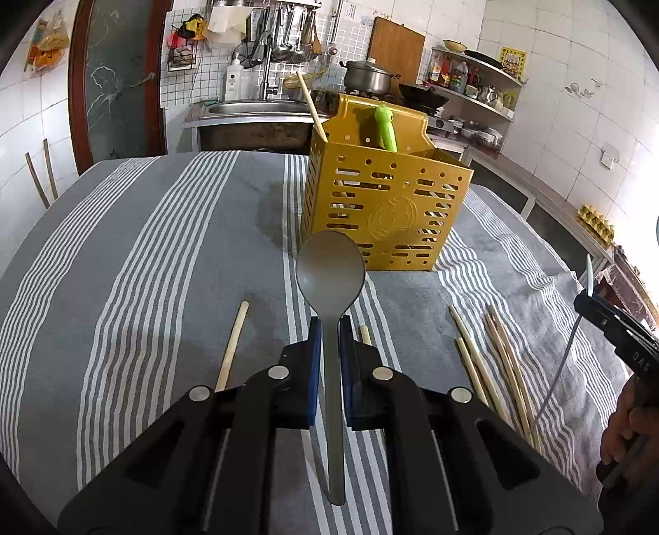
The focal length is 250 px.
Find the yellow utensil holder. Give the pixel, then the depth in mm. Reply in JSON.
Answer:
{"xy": [387, 206], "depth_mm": 222}

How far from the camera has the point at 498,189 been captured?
1.20 m

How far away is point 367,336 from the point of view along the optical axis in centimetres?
20.4

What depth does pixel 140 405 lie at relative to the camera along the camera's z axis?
0.12 meters

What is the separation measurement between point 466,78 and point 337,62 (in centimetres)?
99.4

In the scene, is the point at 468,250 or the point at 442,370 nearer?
the point at 442,370

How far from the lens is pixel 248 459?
4.1 cm

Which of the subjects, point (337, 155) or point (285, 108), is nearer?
point (337, 155)

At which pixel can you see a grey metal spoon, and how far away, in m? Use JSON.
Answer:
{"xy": [330, 280], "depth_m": 0.134}

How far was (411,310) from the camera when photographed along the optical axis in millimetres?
235

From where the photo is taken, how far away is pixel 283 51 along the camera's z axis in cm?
95.4

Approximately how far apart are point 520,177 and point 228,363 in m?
1.51

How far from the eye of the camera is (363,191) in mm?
208

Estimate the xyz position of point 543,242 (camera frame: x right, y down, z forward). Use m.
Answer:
(0.475, -0.045, 0.416)

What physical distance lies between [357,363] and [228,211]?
276mm

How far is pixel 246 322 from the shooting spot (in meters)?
0.20

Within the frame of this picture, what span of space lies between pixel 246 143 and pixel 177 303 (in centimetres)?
91.8

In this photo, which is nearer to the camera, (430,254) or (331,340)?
(331,340)

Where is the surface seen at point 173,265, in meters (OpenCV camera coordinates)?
(-0.156, 0.002, 0.220)
